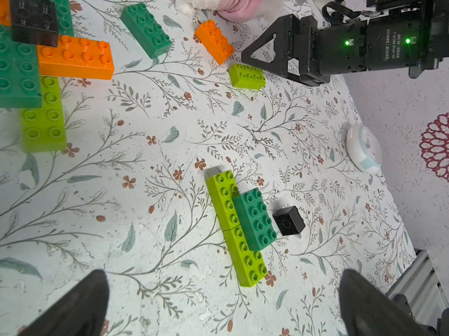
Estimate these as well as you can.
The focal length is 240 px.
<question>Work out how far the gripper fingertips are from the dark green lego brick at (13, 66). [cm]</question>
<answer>23.8 centimeters.</answer>
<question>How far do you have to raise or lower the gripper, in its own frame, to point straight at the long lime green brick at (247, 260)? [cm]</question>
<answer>15.6 centimeters down.</answer>
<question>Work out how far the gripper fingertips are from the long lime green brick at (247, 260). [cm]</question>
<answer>20.8 centimeters.</answer>
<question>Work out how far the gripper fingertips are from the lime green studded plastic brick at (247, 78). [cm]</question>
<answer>35.6 centimeters.</answer>
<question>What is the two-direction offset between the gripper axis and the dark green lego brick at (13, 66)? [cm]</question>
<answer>17.9 centimeters left / 5.1 centimeters up.</answer>
